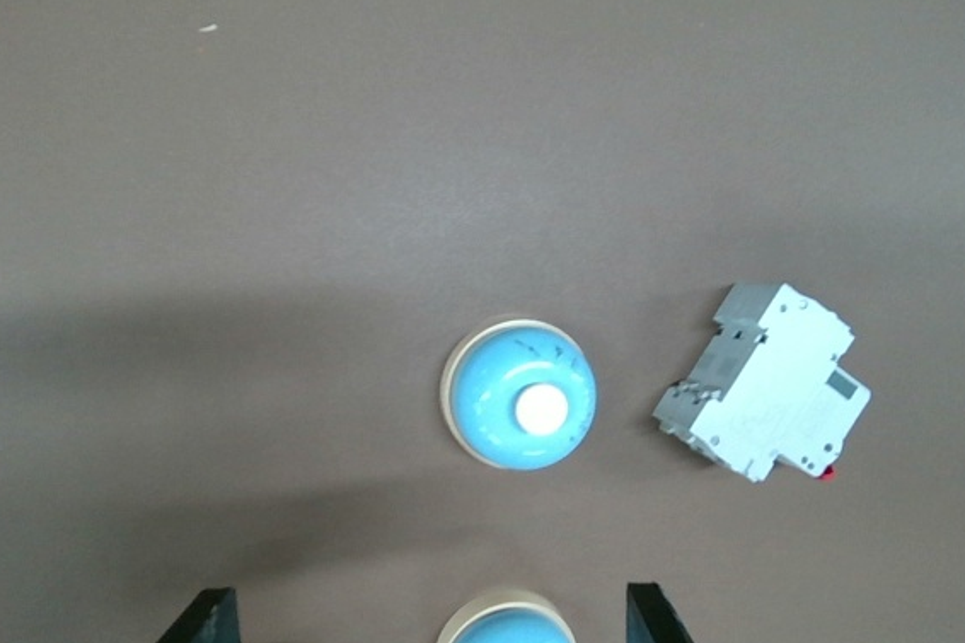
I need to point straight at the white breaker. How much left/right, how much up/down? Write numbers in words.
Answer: right: one hundred thirty-three millimetres, up: twenty-eight millimetres
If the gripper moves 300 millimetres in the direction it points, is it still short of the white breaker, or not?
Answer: no
